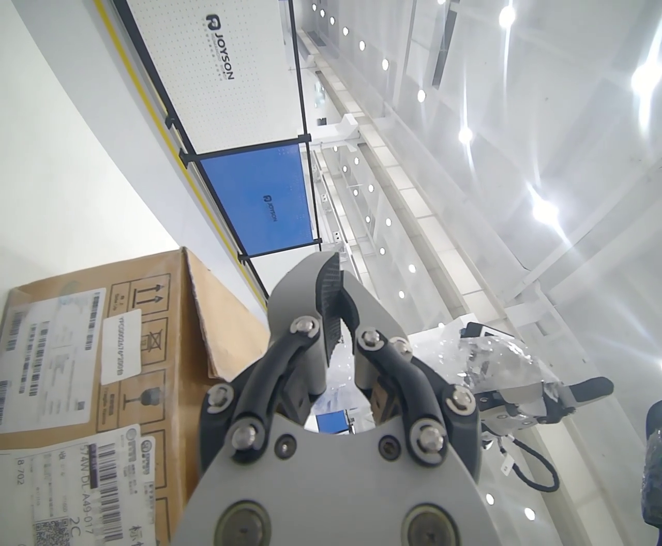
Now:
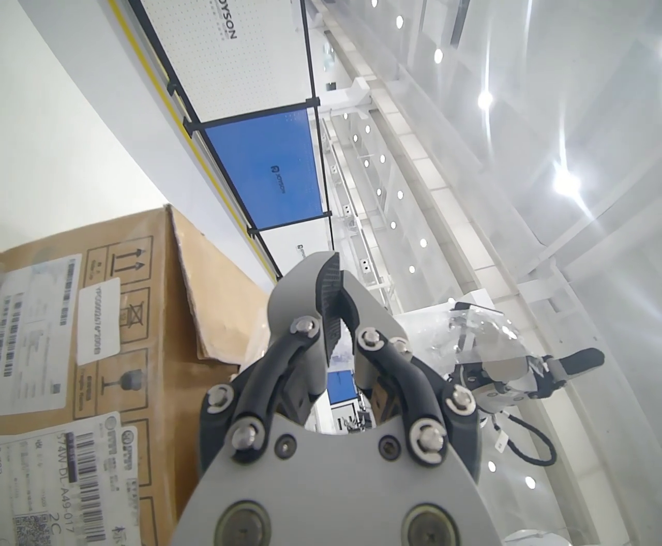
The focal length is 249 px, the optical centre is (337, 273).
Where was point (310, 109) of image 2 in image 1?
[302, 144]
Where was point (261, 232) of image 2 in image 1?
[252, 259]
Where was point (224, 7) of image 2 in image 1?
[223, 51]
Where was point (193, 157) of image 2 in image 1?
[188, 186]
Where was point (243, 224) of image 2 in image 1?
[234, 250]
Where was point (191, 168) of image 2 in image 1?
[185, 197]
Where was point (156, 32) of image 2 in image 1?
[157, 70]
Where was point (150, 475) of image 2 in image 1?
[166, 479]
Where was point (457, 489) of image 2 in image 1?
on the gripper
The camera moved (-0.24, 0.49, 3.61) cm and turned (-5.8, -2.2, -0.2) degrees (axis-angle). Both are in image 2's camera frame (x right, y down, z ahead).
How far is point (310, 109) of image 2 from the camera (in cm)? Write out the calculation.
Match in image 1: (302, 144)
Lens distortion: small
Without the rotation = (302, 144) rotated by (5.8, 2.2, 0.2) degrees = (310, 111)
Shift in y = 111 − 109 = 2 px, too small to triangulate
Depth ≈ 213.6 cm
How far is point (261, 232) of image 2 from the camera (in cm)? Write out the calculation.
Match in image 1: (252, 259)
Lens distortion: small
Without the rotation = (252, 259) rotated by (5.8, 2.2, 0.2) degrees = (262, 234)
Shift in y = 234 − 232 = 2 px, too small to triangulate
Depth ≈ 328.1 cm
